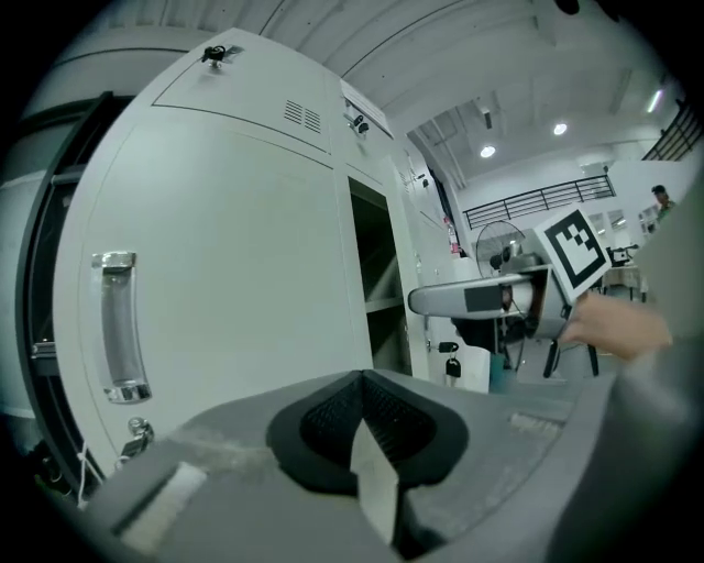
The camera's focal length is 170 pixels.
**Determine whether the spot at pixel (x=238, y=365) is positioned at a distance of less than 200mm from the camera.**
yes

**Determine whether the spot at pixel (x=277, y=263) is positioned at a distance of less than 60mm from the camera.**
no

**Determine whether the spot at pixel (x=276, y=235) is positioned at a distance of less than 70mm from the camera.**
no

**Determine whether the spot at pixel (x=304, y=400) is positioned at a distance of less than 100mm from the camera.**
yes

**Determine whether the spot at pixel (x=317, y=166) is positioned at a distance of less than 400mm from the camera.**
yes

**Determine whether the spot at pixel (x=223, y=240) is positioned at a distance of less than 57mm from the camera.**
no

